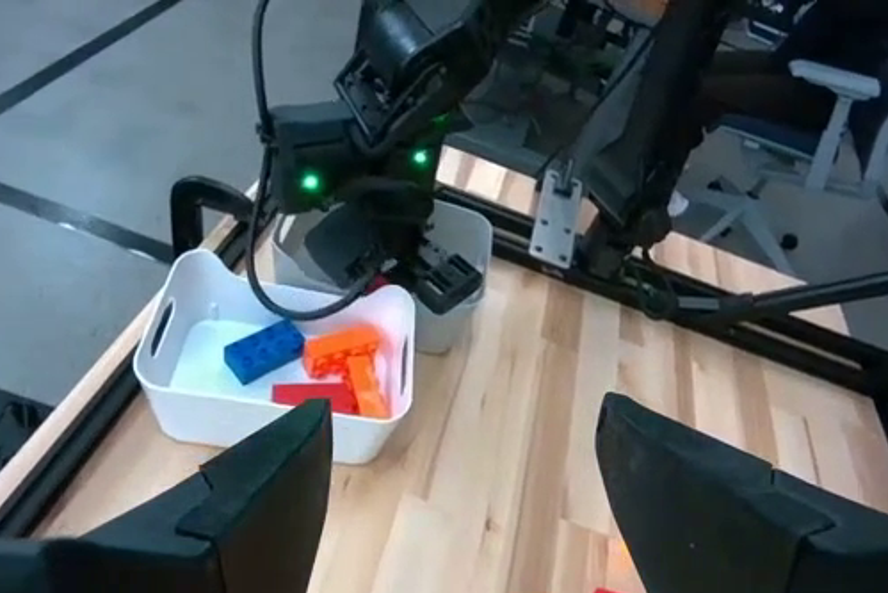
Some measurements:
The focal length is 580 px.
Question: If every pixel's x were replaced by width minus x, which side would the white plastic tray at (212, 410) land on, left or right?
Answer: right

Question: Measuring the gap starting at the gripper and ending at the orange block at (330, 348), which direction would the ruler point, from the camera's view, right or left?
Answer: left

